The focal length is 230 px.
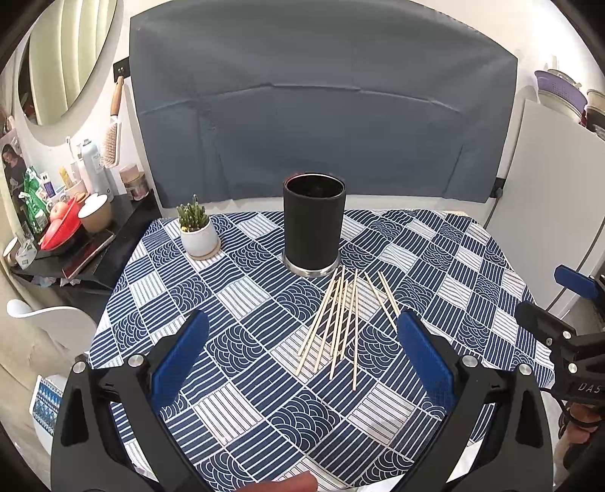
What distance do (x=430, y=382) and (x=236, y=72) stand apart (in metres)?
0.61

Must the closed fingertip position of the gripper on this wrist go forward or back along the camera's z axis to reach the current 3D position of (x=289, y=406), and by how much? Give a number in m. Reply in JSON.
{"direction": "forward", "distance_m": 0.131}

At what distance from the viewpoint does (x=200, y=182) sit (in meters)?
0.61

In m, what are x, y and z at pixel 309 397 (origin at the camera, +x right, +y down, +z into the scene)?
(0.011, 0.206, 0.272)

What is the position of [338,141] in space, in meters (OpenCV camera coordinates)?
(0.099, -0.274, 0.559)

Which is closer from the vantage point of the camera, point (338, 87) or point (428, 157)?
point (338, 87)

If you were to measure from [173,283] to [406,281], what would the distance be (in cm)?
47.0

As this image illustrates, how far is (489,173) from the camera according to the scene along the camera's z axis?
62.2 centimetres

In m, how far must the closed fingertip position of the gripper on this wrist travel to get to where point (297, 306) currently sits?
0.27

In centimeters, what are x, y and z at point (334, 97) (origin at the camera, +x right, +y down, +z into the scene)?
(8.2, -36.2, 48.0)

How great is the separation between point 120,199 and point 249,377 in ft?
2.17

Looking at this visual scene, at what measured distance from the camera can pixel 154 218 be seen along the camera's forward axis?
611 mm

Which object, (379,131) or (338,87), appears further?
(379,131)

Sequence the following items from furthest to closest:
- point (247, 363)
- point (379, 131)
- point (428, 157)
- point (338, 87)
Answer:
point (428, 157), point (379, 131), point (338, 87), point (247, 363)

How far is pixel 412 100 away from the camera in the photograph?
47.9 centimetres

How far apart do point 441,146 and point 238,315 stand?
703 millimetres

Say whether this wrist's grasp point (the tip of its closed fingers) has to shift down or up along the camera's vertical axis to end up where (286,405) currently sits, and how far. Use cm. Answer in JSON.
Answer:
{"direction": "down", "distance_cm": 18.0}

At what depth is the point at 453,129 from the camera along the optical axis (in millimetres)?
526

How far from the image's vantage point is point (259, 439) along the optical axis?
0.22 m

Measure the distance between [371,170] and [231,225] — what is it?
16.37 inches

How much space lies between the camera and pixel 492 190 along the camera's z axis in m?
0.67

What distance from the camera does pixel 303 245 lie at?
1.339 feet

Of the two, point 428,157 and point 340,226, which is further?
point 428,157

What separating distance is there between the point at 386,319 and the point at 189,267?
402mm

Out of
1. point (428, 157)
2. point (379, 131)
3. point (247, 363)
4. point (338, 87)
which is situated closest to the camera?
point (247, 363)

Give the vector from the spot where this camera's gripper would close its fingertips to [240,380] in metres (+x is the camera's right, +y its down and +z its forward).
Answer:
(-0.087, 0.157, 0.157)

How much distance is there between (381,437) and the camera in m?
0.22
